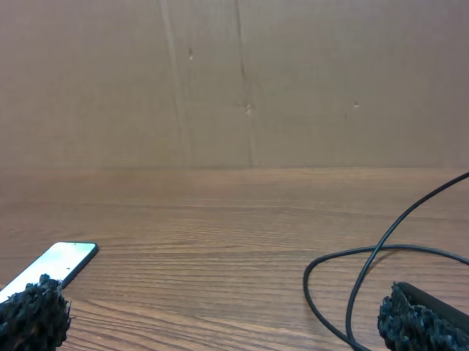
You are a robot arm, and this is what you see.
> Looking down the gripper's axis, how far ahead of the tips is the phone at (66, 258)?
About 0.276 m
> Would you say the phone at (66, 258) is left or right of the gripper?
Left
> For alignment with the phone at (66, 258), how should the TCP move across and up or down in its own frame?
Left 0.223 m; down 0.206 m
